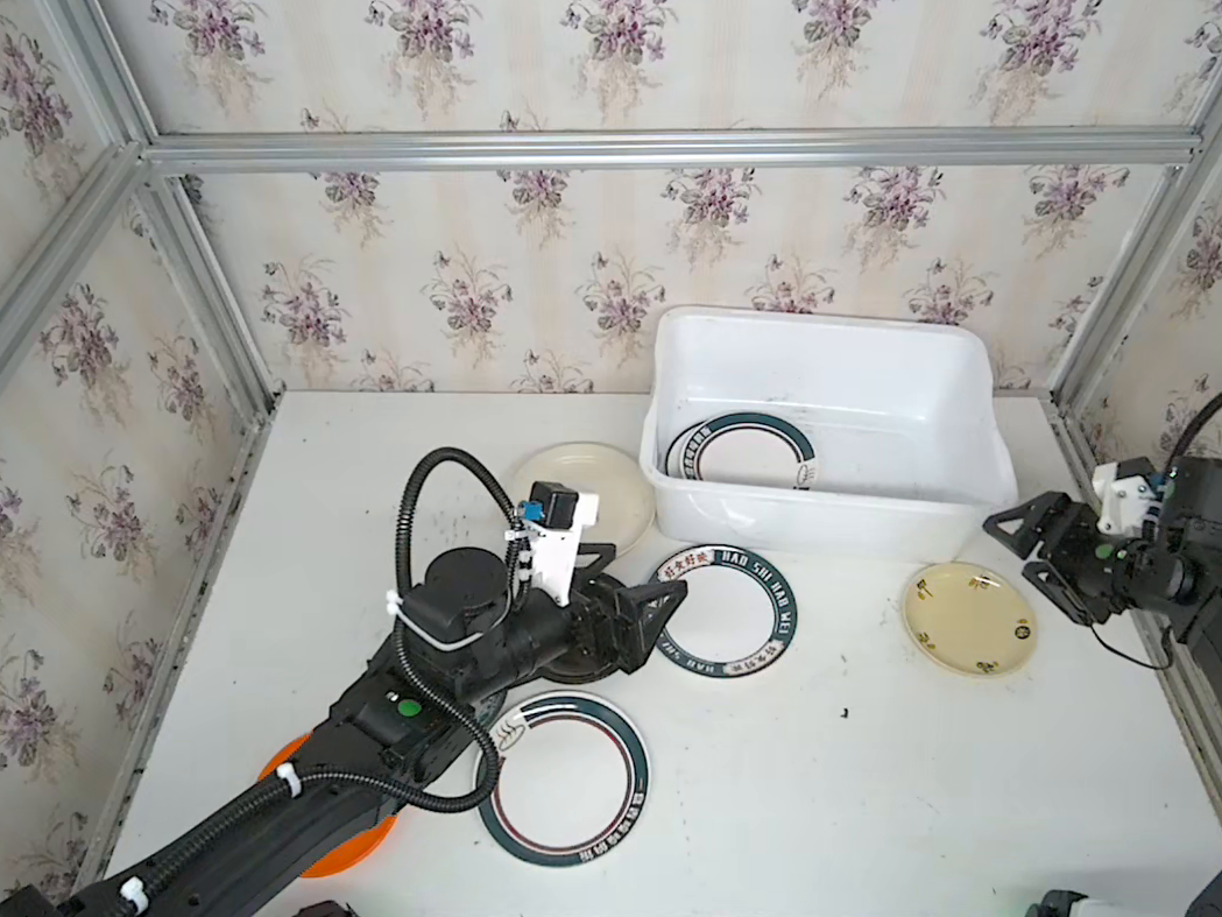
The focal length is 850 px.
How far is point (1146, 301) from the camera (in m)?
1.127
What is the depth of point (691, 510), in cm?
107.0
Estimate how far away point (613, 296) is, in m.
1.183
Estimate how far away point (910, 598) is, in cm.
101.3
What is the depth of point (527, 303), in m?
1.182
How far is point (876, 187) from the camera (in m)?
1.072
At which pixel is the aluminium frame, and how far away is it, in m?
(1187, 148), 0.988 m
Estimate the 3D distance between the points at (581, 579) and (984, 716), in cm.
50.5
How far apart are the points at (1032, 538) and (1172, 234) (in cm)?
56.1
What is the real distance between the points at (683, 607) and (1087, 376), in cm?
70.8
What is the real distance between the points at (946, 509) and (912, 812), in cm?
32.6
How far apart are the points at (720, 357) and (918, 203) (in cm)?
31.6
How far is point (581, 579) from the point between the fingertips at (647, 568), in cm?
6.4
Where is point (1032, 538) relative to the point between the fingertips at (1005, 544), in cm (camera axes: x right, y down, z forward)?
-1.3, -1.2, -8.6
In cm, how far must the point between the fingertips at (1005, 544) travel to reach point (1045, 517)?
9.6
